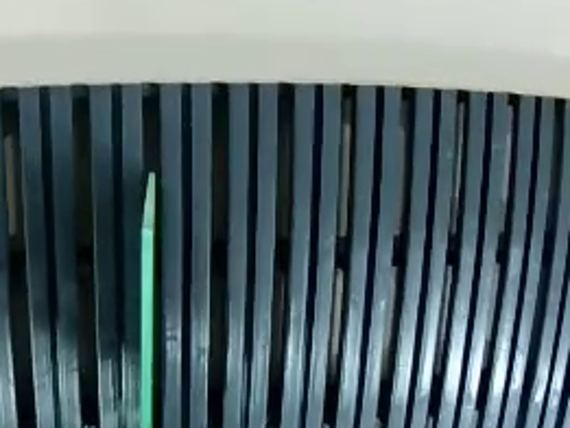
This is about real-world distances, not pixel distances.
* **straight-line distance the spot at 448,287 to the spot at 492,385:** 34 millimeters.
* **straight-line distance the spot at 378,182 to the spot at 365,337:** 41 millimeters.
* **straight-line distance the spot at 367,298 to the spot at 396,394:** 29 millimeters.
* **the spot at 367,298 observed depth:** 202 millimeters.
* **viewer distance to the spot at 151,20:** 190 millimeters.
* **camera range to the spot at 492,385:** 219 millimeters.
* **estimated depth of the spot at 365,337:** 204 millimeters.
